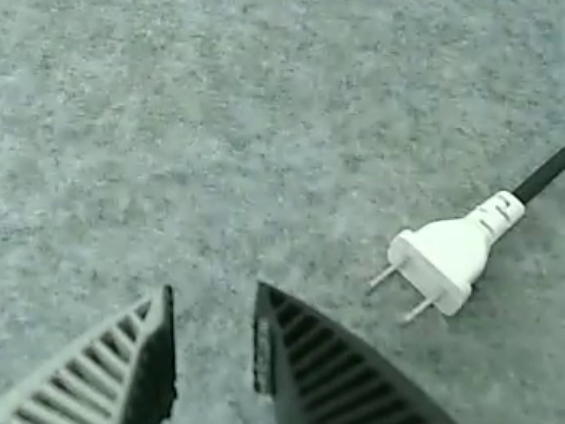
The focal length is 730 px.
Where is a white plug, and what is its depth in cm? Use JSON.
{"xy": [442, 256], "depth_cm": 19.1}
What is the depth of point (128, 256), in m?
0.202
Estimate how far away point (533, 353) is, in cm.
19.3
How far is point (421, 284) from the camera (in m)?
0.199
